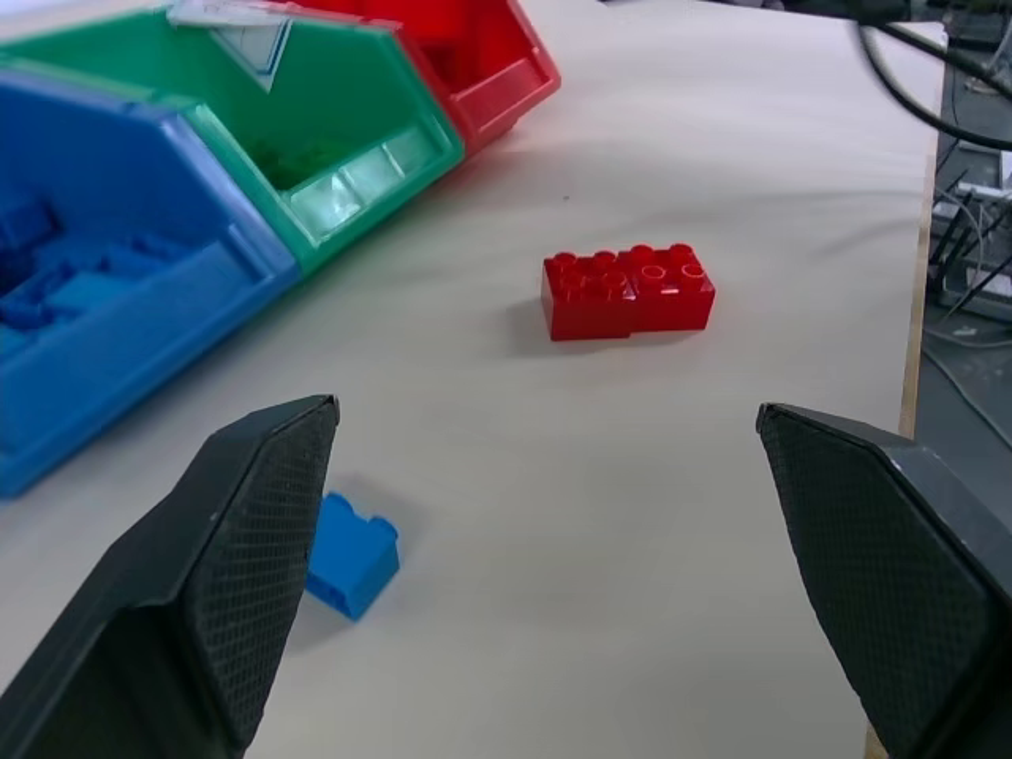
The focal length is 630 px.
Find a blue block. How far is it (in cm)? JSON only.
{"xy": [353, 560], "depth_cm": 15.9}
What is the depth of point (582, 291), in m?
0.231
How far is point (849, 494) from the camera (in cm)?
7.7
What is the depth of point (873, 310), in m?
0.257
